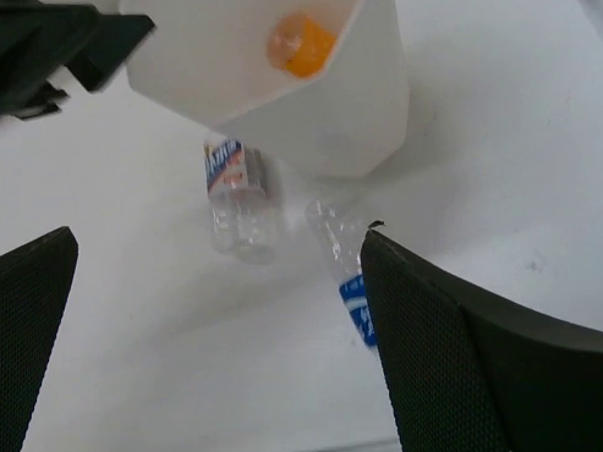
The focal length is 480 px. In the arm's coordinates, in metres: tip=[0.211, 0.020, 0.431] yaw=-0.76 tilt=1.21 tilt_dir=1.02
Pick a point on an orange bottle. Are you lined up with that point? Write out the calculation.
Orange bottle: at (299, 43)
Spot straight below the gripper: (425, 295)
Offset right in the image ≈ -0.096 m
Offset up in the image ≈ 0.280 m
Image right, in the arm's axes = (cos(yaw), sin(yaw)) = (cos(-0.76), sin(-0.76)) = (0.725, -0.689)
Image up, in the arm's axes = (-sin(yaw), cos(yaw)) = (0.689, 0.725)
Move = offset right · image right + offset up · image up = -0.096 · (0.725, -0.689) + 0.280 · (0.689, 0.725) = (0.123, 0.269) m
Goal = tip + move = (0.211, 0.020) + (0.123, 0.269) = (0.334, 0.289) m
Distance to move = √(0.123² + 0.269²) = 0.296 m
Lined up (within 0.02 m)? 0.296 ≥ 0.02, so no
